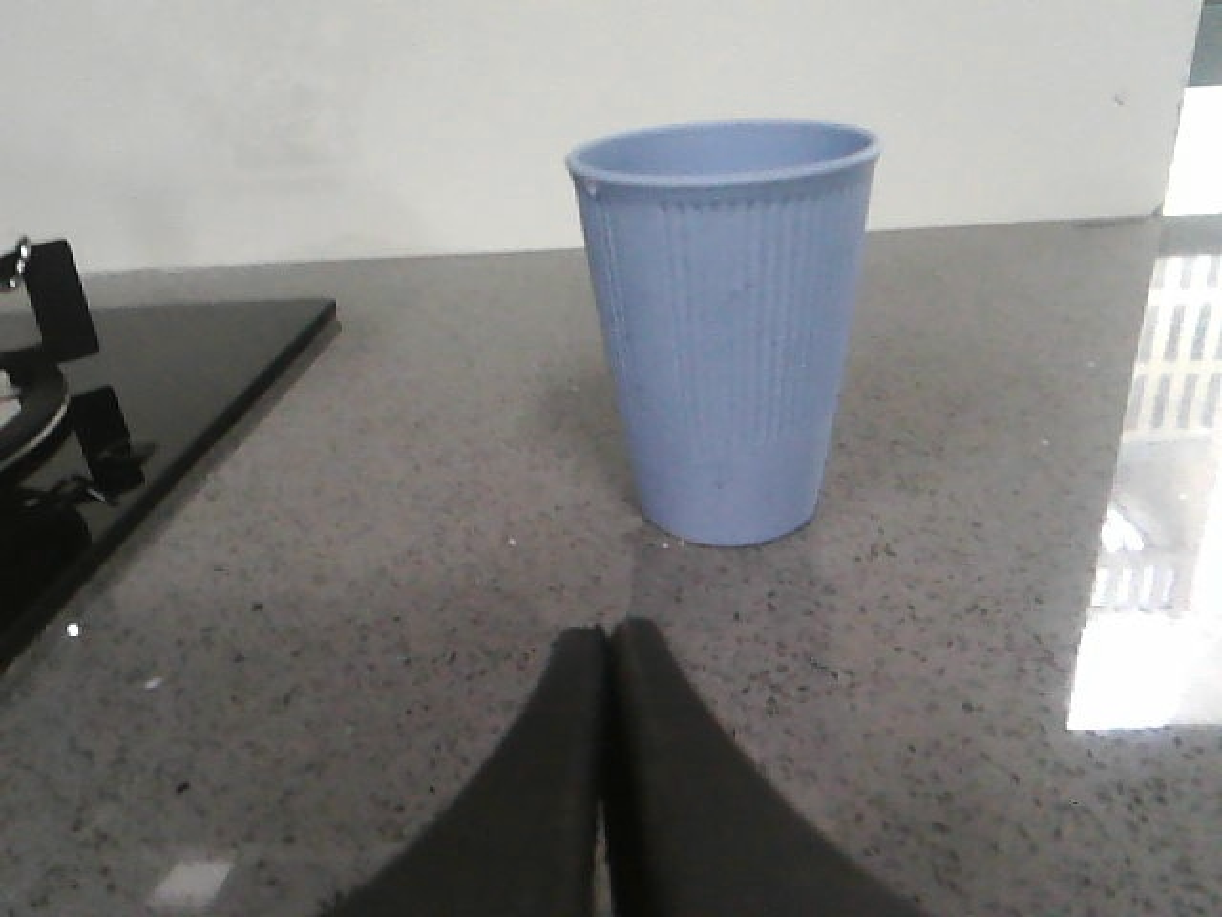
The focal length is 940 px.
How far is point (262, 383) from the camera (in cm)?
40.0
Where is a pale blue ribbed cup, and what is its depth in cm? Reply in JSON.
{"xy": [726, 337], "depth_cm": 23.5}
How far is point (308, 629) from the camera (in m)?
0.25
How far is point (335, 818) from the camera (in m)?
0.20
